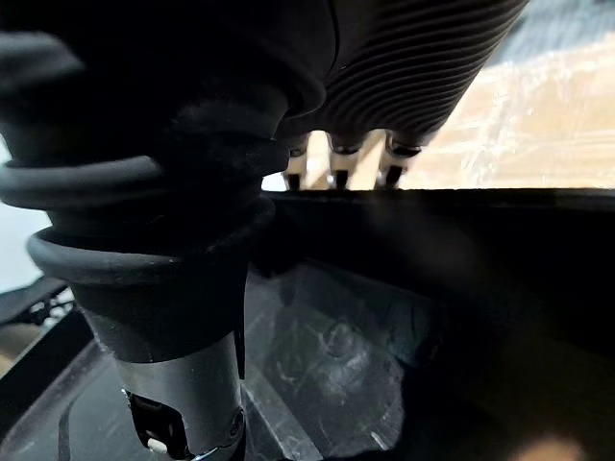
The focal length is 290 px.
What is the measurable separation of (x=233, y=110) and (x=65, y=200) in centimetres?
3.2

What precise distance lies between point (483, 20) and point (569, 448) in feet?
0.321

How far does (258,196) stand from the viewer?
6.6 cm

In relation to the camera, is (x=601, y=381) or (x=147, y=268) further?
(x=601, y=381)

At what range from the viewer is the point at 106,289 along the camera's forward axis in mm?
55

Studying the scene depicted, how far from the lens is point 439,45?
0.201 feet

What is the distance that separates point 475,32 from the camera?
0.057 metres

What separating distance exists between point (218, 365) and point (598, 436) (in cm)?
9.2

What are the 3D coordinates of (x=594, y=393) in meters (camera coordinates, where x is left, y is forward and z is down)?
(-0.075, 0.074, 0.038)

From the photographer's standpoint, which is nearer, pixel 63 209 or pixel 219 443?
pixel 63 209

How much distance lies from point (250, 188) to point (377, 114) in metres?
0.050

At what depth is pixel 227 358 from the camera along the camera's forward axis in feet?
0.242

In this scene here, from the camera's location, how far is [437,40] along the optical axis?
0.197 feet

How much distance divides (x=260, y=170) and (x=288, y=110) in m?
0.020

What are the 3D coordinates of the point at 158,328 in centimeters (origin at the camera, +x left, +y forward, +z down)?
(2.9, 6.0, 1.7)

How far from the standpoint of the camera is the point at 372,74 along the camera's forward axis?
0.071m

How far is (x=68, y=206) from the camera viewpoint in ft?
0.156

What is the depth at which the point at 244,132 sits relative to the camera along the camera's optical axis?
0.057 metres

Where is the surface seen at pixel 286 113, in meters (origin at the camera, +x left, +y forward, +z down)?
(0.003, 0.072, -0.032)

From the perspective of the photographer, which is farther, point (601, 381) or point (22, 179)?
point (601, 381)
